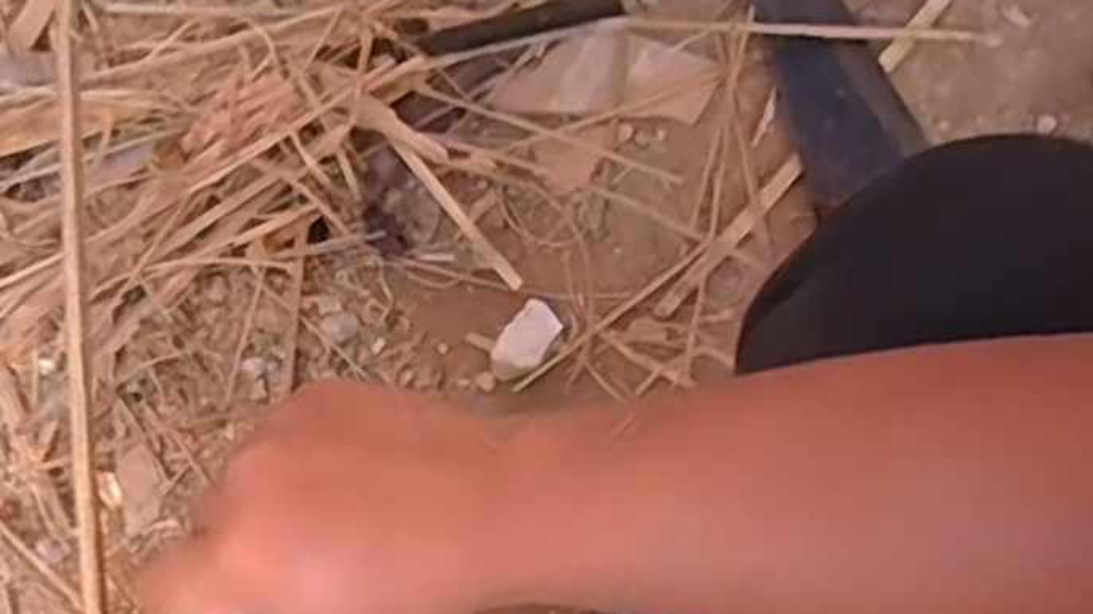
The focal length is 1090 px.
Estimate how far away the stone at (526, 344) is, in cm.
81.5
